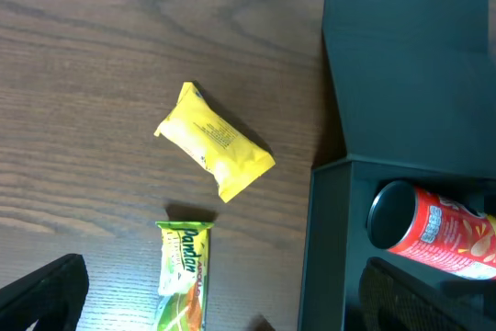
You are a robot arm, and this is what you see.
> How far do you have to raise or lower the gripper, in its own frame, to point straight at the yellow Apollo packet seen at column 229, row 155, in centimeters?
The gripper should go 4 centimeters down.
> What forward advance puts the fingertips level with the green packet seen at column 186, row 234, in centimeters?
15 centimeters from the fingertips.
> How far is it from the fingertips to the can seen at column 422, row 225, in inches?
9 inches, roughly.
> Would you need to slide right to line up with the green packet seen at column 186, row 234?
no
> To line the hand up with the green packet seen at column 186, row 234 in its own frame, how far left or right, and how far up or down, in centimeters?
The gripper should go 3 centimeters left and 11 centimeters down.
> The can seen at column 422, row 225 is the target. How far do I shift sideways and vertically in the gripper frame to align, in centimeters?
In the gripper frame, pointing the fingers straight at the can seen at column 422, row 225 calls for a shift of 17 centimeters right and 8 centimeters down.
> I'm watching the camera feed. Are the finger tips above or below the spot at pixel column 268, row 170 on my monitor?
In the picture, the finger tips are below the spot at pixel column 268, row 170.
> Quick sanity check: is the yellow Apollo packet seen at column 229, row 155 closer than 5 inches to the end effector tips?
no
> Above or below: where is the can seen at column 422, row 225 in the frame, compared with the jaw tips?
In the frame, the can seen at column 422, row 225 is above the jaw tips.
